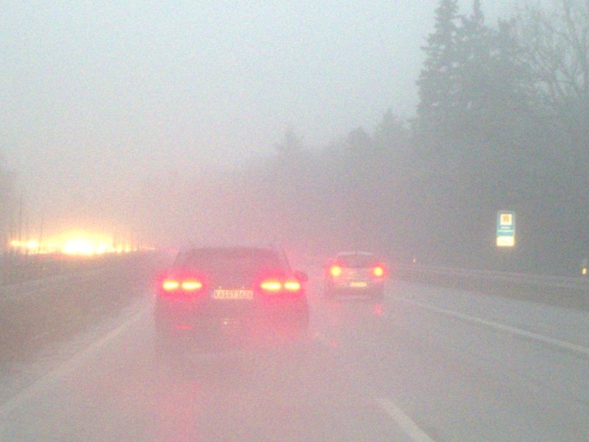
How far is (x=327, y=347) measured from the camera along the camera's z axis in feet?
84.3

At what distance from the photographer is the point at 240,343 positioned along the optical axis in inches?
1010

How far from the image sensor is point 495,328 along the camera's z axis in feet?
261

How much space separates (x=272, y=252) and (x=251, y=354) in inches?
46.7

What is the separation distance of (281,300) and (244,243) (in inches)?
30.1

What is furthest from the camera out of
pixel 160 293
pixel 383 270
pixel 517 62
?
pixel 517 62

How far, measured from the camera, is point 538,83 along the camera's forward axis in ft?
261

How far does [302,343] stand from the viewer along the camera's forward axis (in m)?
25.7

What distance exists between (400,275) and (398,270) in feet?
0.63

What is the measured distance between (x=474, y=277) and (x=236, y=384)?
54616 millimetres

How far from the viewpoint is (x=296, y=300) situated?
25657 mm

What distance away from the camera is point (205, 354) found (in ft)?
84.1

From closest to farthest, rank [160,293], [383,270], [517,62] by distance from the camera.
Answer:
1. [160,293]
2. [383,270]
3. [517,62]

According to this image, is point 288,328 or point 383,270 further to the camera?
point 383,270

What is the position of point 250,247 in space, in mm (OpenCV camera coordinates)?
(-503, 301, 25663)

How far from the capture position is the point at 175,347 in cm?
2553

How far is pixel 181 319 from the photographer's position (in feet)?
84.2

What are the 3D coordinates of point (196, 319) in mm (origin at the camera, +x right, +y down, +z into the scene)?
(-1111, 1119, 25669)

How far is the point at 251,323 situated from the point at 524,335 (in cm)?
5468

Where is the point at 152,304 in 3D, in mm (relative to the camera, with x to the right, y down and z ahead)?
(-1616, 945, 25724)

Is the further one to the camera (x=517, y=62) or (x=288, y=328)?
(x=517, y=62)

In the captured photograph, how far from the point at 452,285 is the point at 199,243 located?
5455 centimetres
